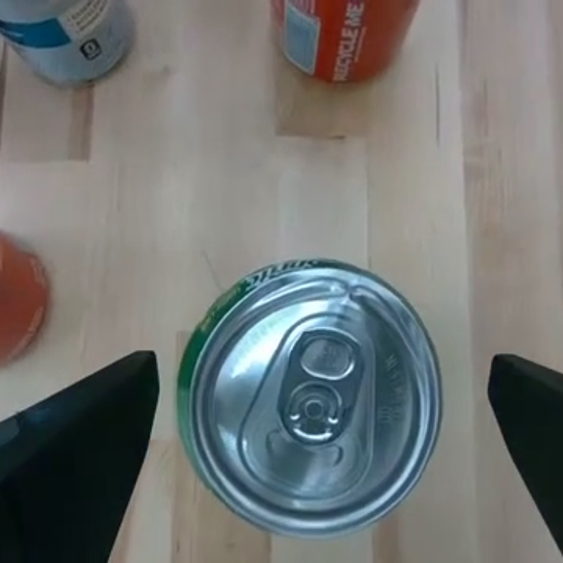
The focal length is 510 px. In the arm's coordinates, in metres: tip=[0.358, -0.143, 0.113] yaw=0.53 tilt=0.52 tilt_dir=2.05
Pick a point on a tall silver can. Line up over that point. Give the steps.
Tall silver can: pixel (311, 380)
Going straight down, the gripper lands at: (326, 374)
Error right in the picture ~ -0.003 m
Error up in the picture ~ -0.002 m
Picture right, in the arm's axes = (cos(yaw), sin(yaw)) = (cos(0.53), sin(0.53)) = (0.863, 0.506)
Picture up, in the arm's axes = (-sin(yaw), cos(yaw)) = (-0.506, 0.863)
Move = error right * picture right + error up * picture up = -0.003 * (0.863, 0.506) + (-0.002) * (-0.506, 0.863) = (-0.002, -0.003) m
New position = tip + move = (0.358, -0.143) + (-0.002, -0.003) = (0.356, -0.146) m
Distance to move = sqrt((-0.002)**2 + (-0.003)**2) = 0.004 m
Lined up before the move (within 0.02 m)? 0.004 < 0.02, so yes
